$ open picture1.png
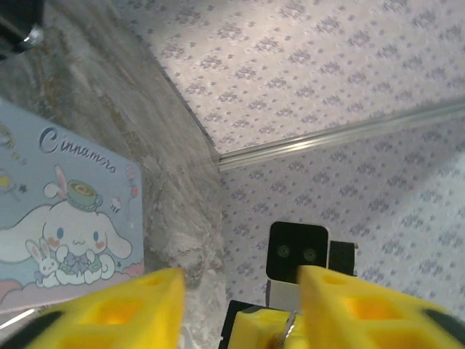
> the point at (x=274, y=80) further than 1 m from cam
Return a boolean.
false
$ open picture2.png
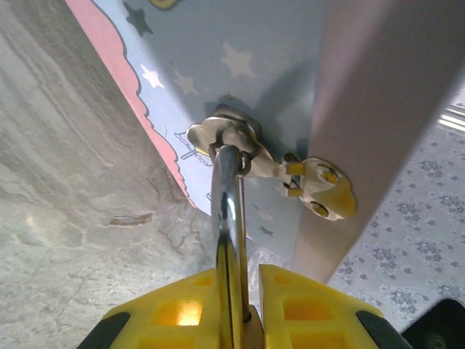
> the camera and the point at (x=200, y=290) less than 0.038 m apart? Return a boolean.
false
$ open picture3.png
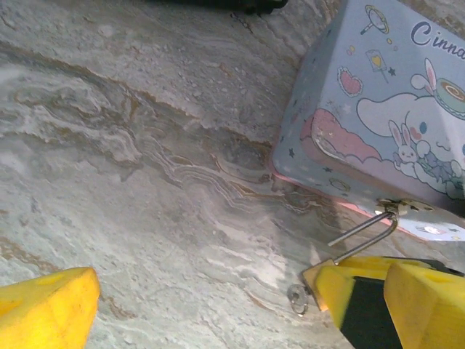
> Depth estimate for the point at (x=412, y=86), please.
approx. 0.182 m
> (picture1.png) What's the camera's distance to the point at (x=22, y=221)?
approx. 0.179 m
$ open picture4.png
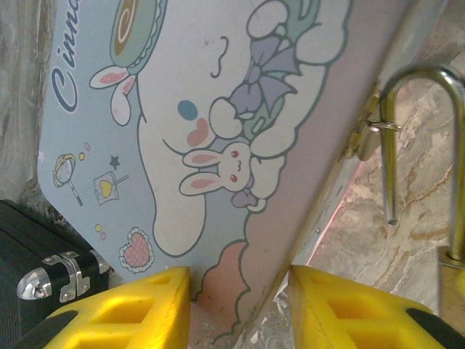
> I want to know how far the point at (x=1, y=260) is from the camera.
approx. 0.216 m
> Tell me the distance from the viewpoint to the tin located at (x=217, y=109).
approx. 0.081 m
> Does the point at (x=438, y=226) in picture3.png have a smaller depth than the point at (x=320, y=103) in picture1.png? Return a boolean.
true
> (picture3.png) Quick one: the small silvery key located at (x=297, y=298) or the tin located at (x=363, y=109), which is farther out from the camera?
the small silvery key
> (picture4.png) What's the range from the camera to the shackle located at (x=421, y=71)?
approx. 0.068 m
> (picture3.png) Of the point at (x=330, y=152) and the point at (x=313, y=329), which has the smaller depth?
the point at (x=330, y=152)
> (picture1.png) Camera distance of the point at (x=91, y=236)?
approx. 0.231 m
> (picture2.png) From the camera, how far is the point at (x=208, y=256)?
approx. 0.220 m
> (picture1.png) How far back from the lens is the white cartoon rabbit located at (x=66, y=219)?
approx. 0.211 m
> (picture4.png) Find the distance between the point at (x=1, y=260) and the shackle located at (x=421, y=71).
approx. 0.284 m
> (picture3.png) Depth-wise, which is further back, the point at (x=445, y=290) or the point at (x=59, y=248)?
the point at (x=59, y=248)
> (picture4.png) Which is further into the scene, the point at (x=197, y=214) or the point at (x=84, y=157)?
the point at (x=84, y=157)
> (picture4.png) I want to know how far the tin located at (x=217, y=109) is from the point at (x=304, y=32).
approx. 0.030 m
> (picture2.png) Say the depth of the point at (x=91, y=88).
approx. 0.083 m
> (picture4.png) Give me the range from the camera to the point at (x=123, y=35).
approx. 0.099 m
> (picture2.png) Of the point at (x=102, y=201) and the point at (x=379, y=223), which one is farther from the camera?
the point at (x=379, y=223)
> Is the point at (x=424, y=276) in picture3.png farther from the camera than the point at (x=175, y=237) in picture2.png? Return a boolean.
false
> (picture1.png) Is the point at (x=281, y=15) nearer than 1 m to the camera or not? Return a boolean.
true
